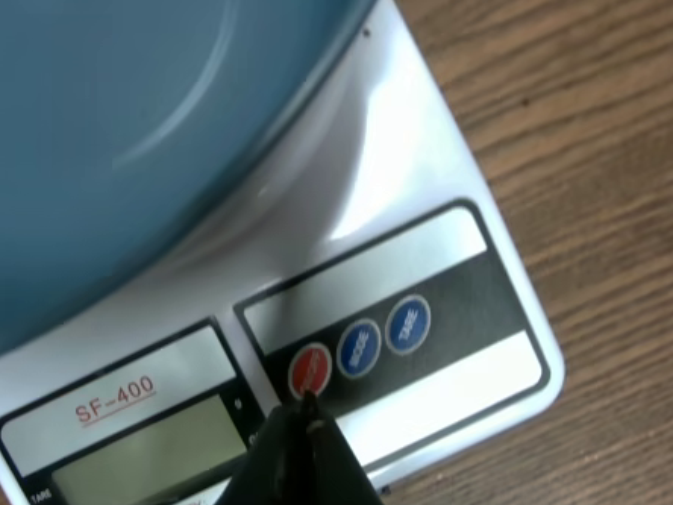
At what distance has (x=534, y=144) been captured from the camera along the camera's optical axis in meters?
0.15

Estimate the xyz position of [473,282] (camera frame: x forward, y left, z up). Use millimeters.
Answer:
(131, -36, -8)

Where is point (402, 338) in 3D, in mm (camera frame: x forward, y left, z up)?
(131, -17, -23)

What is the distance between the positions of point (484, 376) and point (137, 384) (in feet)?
0.30

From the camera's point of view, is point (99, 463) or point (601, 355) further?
point (601, 355)

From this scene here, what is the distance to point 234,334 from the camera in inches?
5.05

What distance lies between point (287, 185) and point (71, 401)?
0.08m

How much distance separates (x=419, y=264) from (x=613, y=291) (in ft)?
0.21

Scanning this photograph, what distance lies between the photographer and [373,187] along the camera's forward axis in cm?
12.9

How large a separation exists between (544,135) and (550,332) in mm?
60

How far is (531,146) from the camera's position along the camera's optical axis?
152 mm

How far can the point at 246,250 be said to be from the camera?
0.418 ft

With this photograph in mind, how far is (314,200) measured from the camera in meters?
0.13

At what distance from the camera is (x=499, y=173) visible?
152mm

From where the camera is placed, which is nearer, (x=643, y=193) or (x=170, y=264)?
(x=170, y=264)

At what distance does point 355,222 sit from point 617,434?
0.330 ft

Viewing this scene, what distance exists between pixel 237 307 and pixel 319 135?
0.162ft

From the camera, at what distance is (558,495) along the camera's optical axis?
14.7 centimetres

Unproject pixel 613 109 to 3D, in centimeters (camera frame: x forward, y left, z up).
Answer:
(15.3, -8.3, 4.3)

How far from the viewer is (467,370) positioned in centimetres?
13.2

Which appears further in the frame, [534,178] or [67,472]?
[534,178]
